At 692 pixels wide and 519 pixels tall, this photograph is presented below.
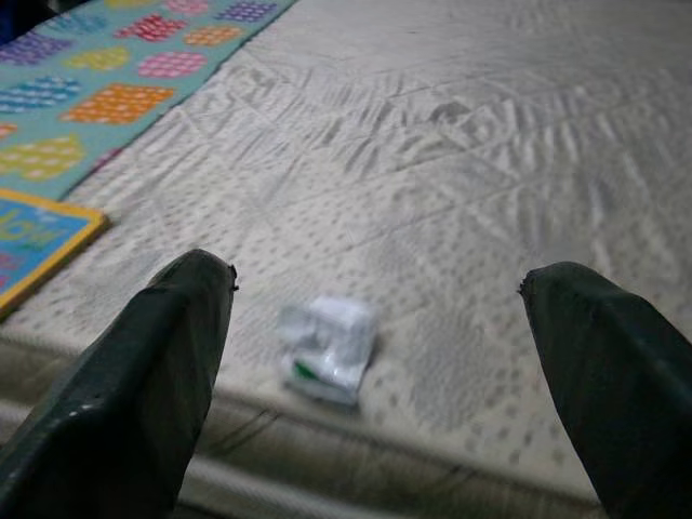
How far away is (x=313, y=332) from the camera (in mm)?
331

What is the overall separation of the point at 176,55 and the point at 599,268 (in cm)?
80.9

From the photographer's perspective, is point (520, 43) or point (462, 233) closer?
point (462, 233)

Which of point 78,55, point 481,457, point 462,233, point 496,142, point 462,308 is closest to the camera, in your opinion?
point 481,457

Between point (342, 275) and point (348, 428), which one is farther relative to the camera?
point (342, 275)

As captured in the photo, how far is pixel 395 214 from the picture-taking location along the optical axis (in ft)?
1.550

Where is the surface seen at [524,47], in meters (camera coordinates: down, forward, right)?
(-0.417, 0.860, 0.358)

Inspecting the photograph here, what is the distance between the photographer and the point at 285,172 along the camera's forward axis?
21.18 inches

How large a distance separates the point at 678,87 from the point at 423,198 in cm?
56.3

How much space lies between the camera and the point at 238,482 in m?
0.336

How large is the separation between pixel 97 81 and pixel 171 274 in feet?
2.749

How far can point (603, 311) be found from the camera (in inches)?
2.88

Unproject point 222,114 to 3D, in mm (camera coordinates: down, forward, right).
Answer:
(-217, 662, -184)

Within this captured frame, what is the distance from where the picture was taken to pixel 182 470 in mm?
73

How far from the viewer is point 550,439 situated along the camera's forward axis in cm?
29.6

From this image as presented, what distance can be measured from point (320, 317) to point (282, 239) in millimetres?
135

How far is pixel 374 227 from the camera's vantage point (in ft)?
1.503
